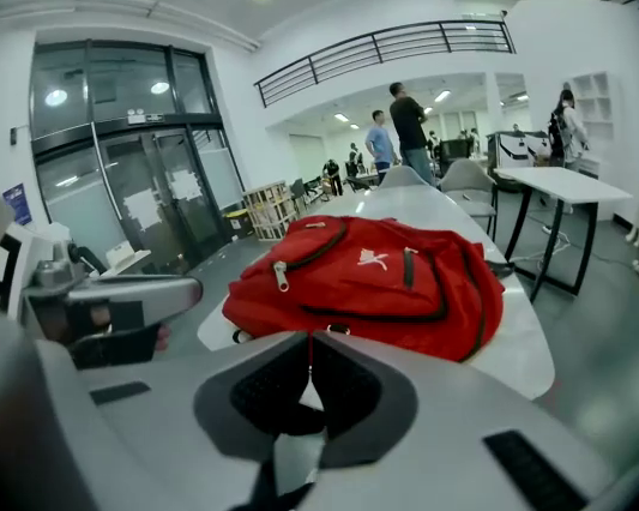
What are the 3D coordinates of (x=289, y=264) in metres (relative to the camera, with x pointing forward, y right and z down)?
(0.255, -0.042, 0.013)

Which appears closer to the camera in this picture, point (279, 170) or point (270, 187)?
point (270, 187)

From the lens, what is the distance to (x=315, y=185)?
5784 mm

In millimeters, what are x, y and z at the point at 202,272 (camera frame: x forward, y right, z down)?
(2533, -1838, 296)

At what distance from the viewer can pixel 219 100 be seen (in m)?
2.747

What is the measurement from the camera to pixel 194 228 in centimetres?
280.7

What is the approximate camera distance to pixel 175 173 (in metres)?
2.382

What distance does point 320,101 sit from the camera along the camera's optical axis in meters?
3.267

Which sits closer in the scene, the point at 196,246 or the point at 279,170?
the point at 196,246

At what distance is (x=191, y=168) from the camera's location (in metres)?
2.632

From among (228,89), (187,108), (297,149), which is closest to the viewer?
(187,108)

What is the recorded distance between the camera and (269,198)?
2.626 meters

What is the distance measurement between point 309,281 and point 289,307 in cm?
5.4

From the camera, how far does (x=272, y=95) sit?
3476mm

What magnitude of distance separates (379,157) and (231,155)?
3.051 metres

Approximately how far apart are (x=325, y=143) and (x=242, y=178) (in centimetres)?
353.5

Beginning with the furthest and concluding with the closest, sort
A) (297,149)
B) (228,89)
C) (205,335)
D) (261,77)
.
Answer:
(297,149)
(261,77)
(228,89)
(205,335)

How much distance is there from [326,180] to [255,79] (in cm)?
363.7

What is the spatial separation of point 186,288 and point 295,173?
18.218ft

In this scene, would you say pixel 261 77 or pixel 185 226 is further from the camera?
pixel 261 77

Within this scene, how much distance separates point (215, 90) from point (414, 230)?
480.4cm

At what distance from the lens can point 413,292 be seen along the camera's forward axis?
245 millimetres

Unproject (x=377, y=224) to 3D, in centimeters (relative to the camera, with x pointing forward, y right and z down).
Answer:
(38.1, 12.5, -6.5)
